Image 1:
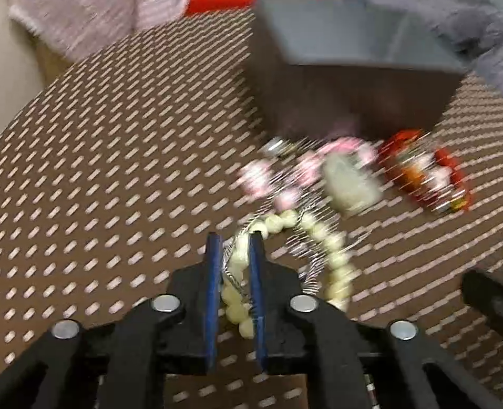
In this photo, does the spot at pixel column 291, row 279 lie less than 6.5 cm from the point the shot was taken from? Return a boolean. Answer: false
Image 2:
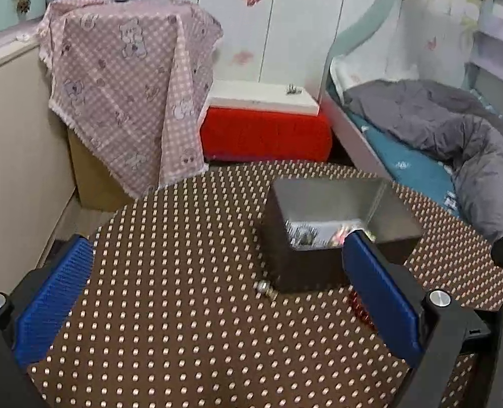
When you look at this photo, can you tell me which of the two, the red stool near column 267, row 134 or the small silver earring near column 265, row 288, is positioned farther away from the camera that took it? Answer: the red stool
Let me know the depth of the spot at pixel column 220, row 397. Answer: 19.9 cm
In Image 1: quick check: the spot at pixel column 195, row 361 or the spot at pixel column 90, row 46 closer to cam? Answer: the spot at pixel column 195, row 361
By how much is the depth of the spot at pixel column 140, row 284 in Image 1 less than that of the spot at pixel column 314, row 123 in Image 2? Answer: 135.1 cm
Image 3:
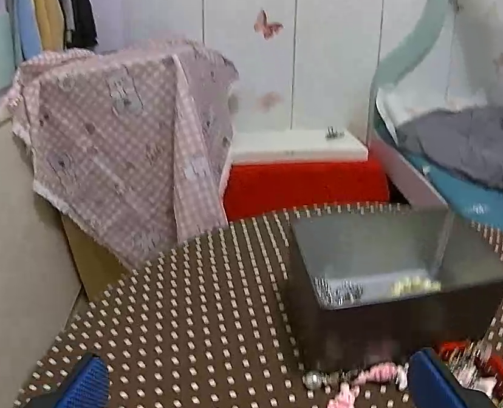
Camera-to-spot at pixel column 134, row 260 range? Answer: 107.9 cm
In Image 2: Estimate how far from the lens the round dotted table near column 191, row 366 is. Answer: 21.6 cm
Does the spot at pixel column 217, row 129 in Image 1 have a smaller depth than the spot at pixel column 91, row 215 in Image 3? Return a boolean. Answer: true
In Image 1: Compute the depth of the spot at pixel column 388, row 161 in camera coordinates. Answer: 20.5 cm
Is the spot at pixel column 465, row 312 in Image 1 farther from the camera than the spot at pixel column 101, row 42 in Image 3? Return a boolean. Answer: false
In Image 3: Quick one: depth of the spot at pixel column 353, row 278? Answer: 30.5 cm
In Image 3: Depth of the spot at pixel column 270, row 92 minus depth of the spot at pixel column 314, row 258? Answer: 136.0 cm
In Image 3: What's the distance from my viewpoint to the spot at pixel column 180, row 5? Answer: 143.3 cm
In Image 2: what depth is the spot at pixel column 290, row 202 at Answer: 33.5 cm
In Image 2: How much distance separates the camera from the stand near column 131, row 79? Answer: 87.9 cm
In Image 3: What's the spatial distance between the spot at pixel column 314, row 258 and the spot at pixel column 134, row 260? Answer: 89.3 cm
